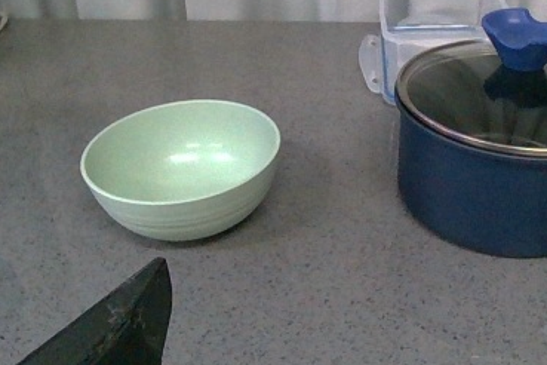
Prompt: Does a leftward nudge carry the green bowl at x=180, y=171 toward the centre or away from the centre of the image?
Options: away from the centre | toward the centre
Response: away from the centre

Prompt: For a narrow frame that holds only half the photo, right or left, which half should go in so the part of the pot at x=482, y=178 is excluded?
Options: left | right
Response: left

